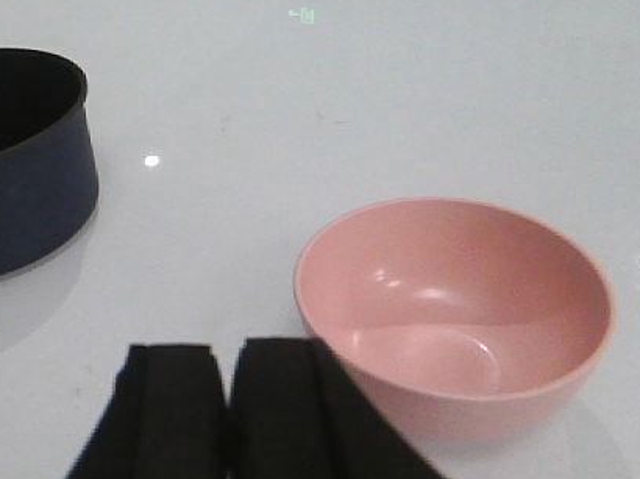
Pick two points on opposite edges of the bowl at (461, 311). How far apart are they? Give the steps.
Physical span ≈ 12.9 cm
Edge pixels: (371, 205), (552, 412)
Apparent span = √((552 − 371)² + (412 − 205)²) = 275 px
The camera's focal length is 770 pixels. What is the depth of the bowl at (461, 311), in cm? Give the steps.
Distance = focal length × physical span / apparent span = 770 × 12.9 / 275 = 36.1 cm
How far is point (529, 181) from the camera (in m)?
0.514
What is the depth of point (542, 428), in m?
0.343
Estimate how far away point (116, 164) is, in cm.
56.6
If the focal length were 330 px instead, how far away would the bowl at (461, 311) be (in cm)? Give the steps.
Distance = focal length × physical span / apparent span = 330 × 12.9 / 275 = 15.5 cm
